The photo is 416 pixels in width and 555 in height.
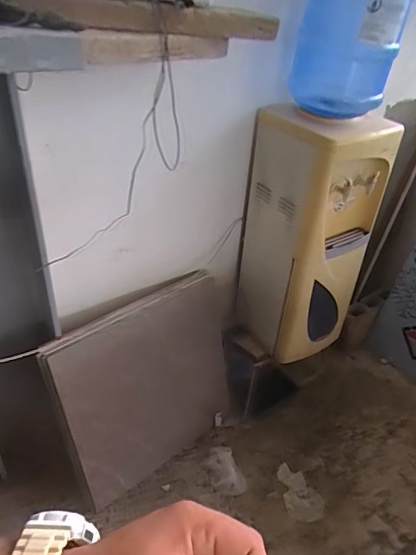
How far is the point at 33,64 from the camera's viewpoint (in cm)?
62.1

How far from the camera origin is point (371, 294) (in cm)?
196.8

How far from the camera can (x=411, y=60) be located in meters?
1.450

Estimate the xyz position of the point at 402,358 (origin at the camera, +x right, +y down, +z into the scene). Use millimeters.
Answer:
(813, 338, 1851)

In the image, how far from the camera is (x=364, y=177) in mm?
1197

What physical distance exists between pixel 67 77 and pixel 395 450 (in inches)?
63.51

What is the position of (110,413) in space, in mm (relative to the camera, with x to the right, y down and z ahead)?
(-283, 394, 1282)

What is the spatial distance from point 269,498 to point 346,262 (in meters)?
0.811

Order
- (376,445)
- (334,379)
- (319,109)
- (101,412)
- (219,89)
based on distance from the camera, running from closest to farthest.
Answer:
(219,89) < (319,109) < (101,412) < (376,445) < (334,379)

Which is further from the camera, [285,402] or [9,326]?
[285,402]

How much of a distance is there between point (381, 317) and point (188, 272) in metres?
0.935

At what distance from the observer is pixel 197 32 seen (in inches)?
33.34

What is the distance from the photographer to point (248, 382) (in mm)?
1659

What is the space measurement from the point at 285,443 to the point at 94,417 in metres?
0.720

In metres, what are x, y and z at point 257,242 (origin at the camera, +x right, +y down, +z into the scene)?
(0.165, -0.115, 1.469)

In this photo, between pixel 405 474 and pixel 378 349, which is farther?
pixel 378 349

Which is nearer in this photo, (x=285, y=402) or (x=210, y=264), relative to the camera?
(x=210, y=264)

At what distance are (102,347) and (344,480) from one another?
95.9 centimetres

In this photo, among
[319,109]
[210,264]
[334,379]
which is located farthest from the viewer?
[334,379]

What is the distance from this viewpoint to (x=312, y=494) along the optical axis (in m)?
1.483

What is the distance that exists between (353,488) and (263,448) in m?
0.322

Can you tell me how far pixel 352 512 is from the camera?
144.2cm

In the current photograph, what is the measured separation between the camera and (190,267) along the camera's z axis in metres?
1.444
